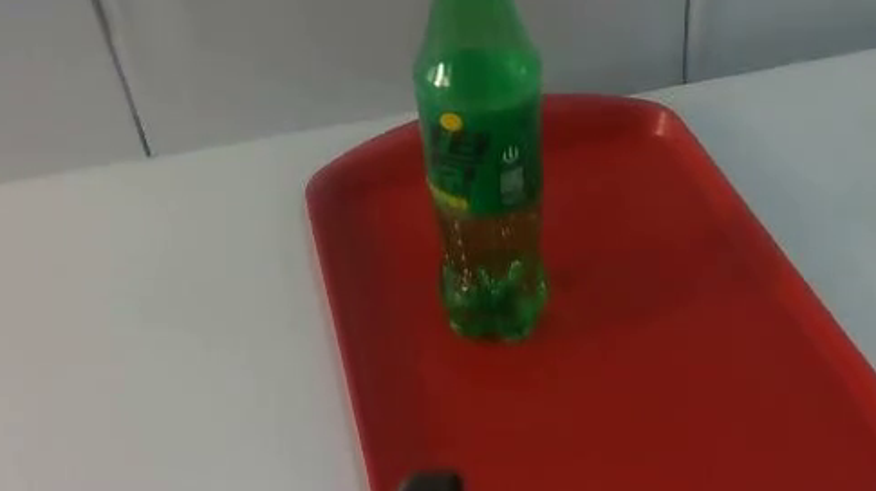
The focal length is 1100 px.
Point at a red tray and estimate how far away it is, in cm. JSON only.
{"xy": [689, 426], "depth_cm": 54.9}
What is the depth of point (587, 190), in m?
0.707
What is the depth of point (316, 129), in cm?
78.4
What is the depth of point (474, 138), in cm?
51.0
